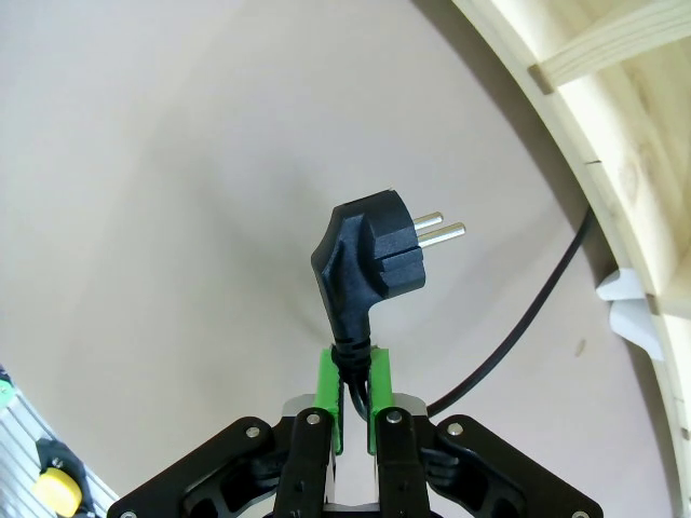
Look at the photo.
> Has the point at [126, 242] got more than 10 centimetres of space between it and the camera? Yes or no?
Yes.
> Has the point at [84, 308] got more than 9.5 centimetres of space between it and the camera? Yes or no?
Yes.
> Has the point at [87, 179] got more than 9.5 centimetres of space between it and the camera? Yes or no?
Yes.
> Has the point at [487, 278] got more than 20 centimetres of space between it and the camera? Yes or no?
Yes.
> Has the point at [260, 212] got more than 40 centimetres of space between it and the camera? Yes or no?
No.
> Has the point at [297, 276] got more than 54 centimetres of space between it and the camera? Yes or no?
No.
